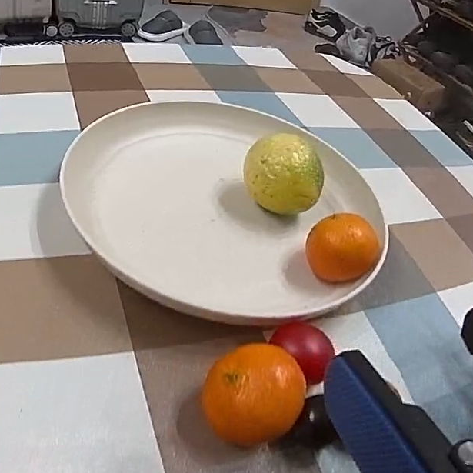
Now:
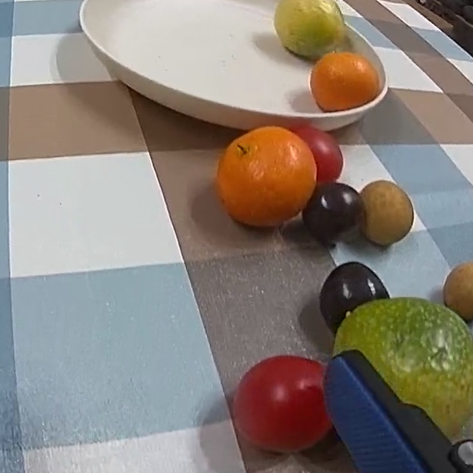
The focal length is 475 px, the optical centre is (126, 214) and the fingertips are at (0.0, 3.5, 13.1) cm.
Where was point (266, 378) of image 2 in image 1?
out of view
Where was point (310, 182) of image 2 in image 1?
[298, 405]
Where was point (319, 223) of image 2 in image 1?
[305, 434]
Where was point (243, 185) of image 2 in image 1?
[230, 417]
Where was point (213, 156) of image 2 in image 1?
[202, 355]
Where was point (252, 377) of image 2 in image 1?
out of view
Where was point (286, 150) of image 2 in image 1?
[274, 375]
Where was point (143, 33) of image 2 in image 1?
[129, 188]
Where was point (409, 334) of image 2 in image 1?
out of view
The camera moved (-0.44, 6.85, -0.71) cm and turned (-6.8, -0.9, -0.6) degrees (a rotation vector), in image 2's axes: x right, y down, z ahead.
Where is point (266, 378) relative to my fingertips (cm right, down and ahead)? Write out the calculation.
Match in image 1: out of view, so can't triangulate
Estimated depth ≈ 12.3 cm
Right of the camera ≈ 3.9 cm
Down from the camera ≈ 4.6 cm
From the fingertips = (right, down, depth) − fingertips = (3.9, 4.6, 12.3) − (0.0, 3.5, 13.1) = (3.9, 1.1, -0.8) cm
Is that point where the fingertips would close? maybe
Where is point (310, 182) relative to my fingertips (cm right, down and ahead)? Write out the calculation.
Match in image 1: (298, 405)
Lens distortion: too large to triangulate
Estimated depth ≈ 18.1 cm
Right of the camera ≈ 7.4 cm
Down from the camera ≈ -1.3 cm
From the fingertips = (right, down, depth) − fingertips = (7.4, -1.3, 18.1) − (0.0, 3.5, 13.1) = (7.4, -4.8, 5.0) cm
Is that point where the fingertips would close? no
